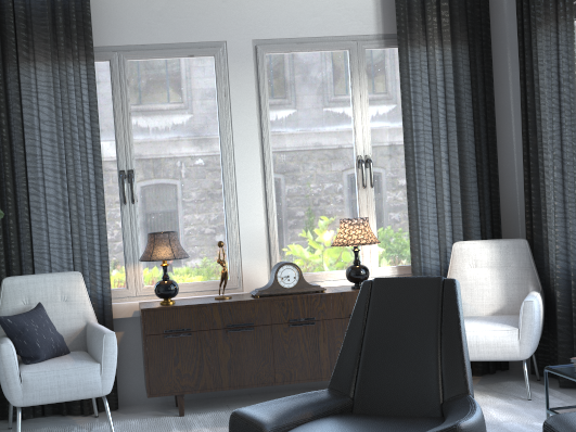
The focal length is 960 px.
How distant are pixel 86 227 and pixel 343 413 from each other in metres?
2.41

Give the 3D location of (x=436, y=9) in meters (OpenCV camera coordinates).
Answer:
(0.88, -1.23, 5.79)

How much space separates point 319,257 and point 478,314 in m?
0.99

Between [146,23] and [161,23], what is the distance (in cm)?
8

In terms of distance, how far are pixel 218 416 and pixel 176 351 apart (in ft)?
1.37

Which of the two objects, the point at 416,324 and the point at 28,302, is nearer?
the point at 416,324

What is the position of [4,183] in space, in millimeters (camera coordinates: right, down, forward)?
(-1573, -178, 5296)

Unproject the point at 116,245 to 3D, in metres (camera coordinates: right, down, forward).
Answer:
(-1.00, 0.17, 5.57)

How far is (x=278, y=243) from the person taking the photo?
5.72 metres

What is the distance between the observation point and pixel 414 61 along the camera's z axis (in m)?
5.72

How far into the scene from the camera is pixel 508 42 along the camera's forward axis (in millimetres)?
5983

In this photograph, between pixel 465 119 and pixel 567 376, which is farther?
pixel 465 119

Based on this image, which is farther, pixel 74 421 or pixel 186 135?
pixel 186 135

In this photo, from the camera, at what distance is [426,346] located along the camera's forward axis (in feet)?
11.3

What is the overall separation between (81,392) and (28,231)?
1076 millimetres

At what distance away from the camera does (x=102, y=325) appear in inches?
214

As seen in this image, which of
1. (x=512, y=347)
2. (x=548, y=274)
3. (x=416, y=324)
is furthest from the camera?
(x=548, y=274)

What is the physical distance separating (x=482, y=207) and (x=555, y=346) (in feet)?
3.00

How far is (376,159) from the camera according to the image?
586 cm

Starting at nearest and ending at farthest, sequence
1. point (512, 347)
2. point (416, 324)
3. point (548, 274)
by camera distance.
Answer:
point (416, 324)
point (512, 347)
point (548, 274)

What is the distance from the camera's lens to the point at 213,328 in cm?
516

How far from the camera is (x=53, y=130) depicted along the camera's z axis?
210 inches

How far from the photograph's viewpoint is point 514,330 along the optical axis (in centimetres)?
508
